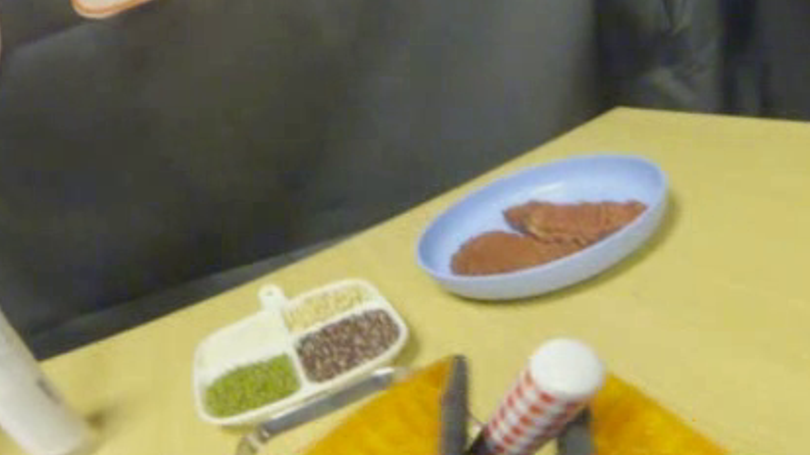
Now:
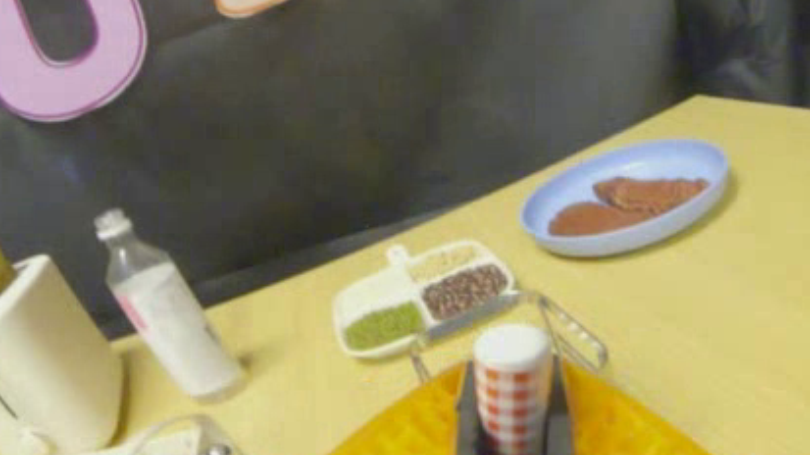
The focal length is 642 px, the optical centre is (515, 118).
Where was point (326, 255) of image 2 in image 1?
[197, 294]
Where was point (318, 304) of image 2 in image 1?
[180, 355]
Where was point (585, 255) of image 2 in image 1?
[494, 298]
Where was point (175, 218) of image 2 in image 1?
[33, 246]
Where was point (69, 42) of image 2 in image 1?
out of view
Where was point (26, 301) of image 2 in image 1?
out of view
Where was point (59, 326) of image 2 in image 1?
out of view
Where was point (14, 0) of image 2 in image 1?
out of view
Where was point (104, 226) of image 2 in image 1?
out of view
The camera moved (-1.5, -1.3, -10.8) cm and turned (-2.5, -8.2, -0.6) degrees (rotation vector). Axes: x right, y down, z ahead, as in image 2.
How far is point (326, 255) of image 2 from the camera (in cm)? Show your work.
Same point in image 1: (197, 294)
Lens distortion: too large to triangulate
Estimated depth ≈ 86.5 cm
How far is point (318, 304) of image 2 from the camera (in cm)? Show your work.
Same point in image 1: (180, 355)
Lens distortion: too large to triangulate
Estimated depth ≈ 60.2 cm
